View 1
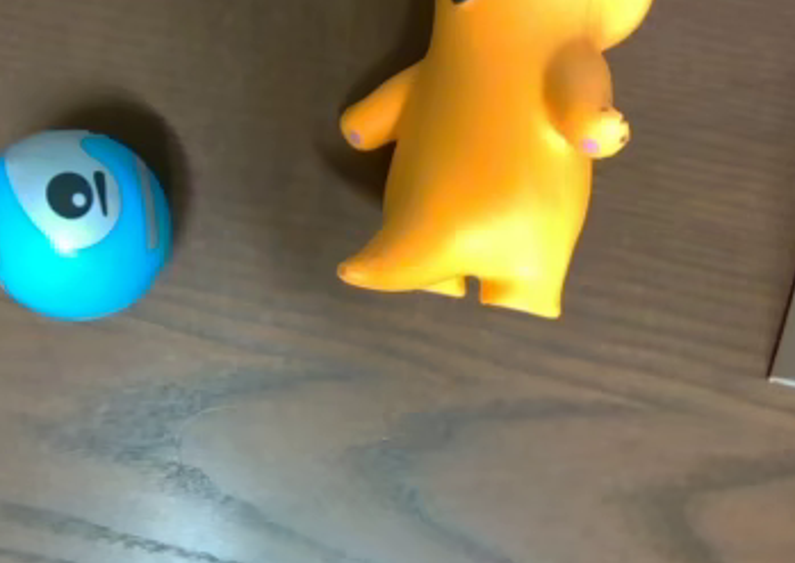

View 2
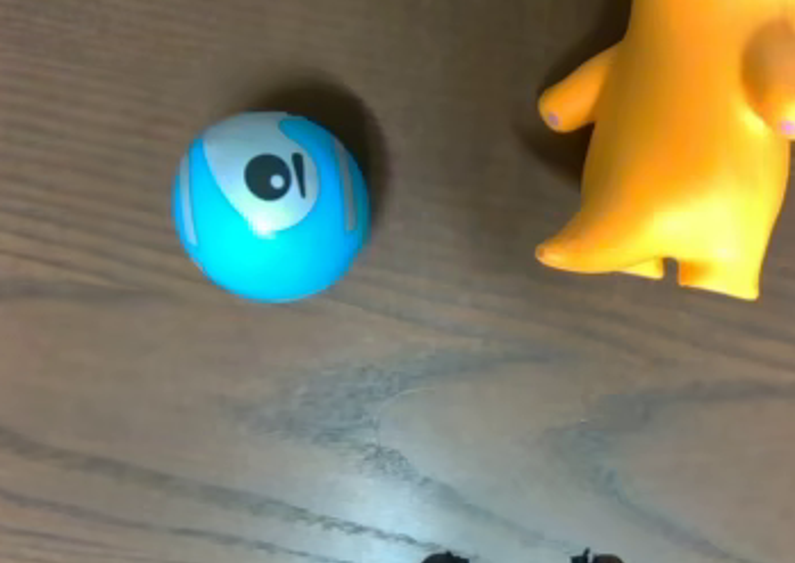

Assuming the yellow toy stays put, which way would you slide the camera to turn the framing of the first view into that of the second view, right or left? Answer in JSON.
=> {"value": "left"}
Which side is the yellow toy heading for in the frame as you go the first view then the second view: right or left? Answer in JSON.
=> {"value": "right"}
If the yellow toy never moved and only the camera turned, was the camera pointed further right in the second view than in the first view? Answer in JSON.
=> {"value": "no"}
